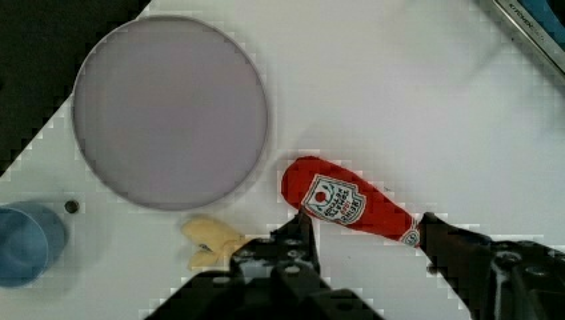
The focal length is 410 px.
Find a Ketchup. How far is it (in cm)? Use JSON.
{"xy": [347, 203], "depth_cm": 49.7}
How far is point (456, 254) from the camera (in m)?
0.151
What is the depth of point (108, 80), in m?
0.496
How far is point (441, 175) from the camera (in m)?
0.545
